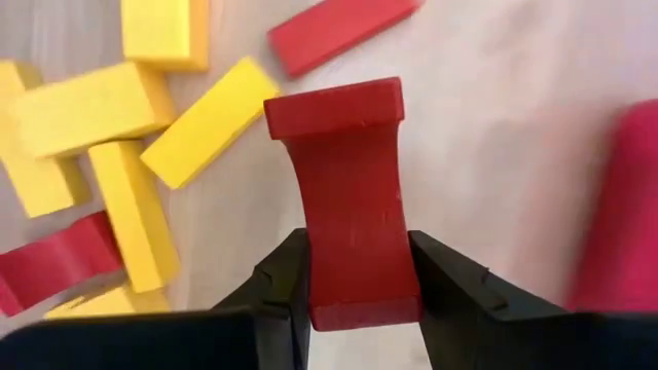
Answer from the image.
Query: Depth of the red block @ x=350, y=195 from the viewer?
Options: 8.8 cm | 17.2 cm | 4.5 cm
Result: 8.8 cm
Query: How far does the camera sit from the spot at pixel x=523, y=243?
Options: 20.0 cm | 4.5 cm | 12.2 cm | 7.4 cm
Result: 20.0 cm
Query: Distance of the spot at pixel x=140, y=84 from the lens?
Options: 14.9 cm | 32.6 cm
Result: 14.9 cm
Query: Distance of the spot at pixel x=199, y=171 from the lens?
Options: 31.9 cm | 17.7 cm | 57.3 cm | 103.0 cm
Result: 17.7 cm
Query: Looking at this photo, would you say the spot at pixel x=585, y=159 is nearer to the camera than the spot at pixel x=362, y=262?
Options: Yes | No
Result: No
